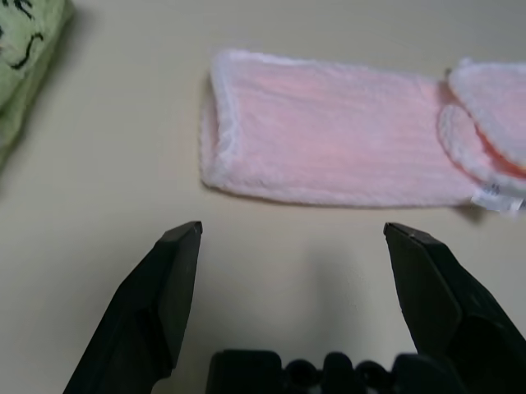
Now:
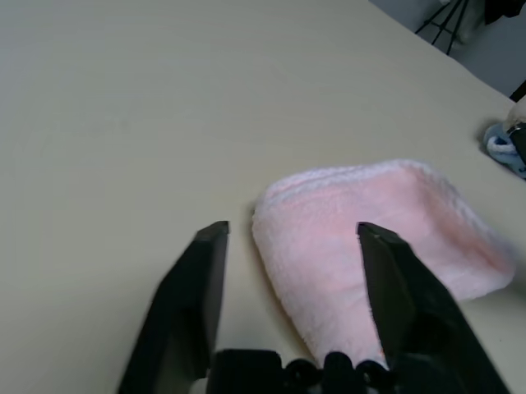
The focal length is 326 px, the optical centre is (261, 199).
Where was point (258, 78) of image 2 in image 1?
out of view
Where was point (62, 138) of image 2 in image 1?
out of view
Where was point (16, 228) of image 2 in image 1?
[179, 52]
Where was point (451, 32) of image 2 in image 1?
out of view
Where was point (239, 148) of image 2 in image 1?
[366, 36]
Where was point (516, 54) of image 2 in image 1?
out of view
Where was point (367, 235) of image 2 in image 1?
on the gripper
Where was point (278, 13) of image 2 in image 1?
out of view
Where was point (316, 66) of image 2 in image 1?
out of view
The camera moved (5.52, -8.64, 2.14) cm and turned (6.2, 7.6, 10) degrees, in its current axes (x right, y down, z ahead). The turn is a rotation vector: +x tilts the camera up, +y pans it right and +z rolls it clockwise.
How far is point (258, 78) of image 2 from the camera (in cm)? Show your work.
Same point in image 1: out of view, so can't triangulate
Estimated depth ≈ 41.8 cm
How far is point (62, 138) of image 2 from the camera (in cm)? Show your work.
Same point in image 1: out of view, so can't triangulate
Estimated depth ≈ 27.3 cm
